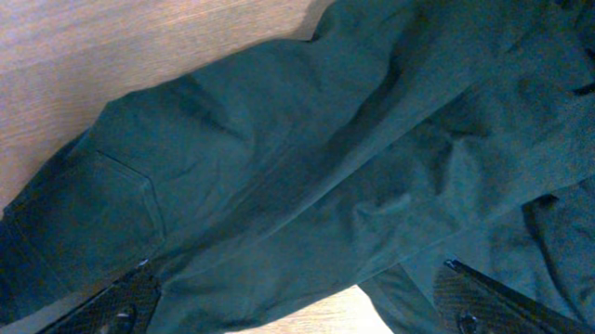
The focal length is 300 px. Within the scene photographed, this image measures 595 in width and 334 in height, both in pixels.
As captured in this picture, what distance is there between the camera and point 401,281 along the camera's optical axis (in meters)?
0.305

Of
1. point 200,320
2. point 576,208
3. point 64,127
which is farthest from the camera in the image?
point 64,127

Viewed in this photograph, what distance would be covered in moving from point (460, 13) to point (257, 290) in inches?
14.13

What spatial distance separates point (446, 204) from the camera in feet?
0.942

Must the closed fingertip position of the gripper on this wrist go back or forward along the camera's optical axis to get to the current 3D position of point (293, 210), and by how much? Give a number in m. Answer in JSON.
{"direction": "forward", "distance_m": 0.224}

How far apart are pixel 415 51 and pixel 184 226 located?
31.6cm

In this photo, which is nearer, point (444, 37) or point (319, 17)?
point (444, 37)

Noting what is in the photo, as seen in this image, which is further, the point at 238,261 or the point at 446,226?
the point at 238,261

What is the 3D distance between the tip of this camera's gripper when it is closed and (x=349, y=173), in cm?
22.6

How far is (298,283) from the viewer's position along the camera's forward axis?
0.320 meters

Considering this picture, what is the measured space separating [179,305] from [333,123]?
0.873ft

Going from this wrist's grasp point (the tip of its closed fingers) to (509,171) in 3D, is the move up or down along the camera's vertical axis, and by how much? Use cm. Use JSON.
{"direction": "up", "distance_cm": 3.0}

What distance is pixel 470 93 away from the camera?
304 mm

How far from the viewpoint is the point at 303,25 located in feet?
1.165

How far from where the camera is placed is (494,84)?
299mm

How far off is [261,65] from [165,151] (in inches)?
5.73

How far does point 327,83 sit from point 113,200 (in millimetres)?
282

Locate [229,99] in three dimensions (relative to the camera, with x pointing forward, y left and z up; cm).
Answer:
(33.8, 7.4, 7.4)

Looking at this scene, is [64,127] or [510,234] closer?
[510,234]

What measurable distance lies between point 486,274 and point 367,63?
242 mm

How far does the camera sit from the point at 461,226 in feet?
0.942

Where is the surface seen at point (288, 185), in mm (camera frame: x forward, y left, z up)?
(329, 7, -21)

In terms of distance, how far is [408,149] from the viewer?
30.8cm

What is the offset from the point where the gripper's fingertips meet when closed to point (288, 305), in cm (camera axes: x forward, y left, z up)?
(22.7, 0.6, -11.5)

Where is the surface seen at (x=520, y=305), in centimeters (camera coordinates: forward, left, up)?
(6.3, -4.8, -3.0)

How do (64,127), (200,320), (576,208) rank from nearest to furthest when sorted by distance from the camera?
(576,208) < (200,320) < (64,127)

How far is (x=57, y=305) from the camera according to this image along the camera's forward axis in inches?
2.46
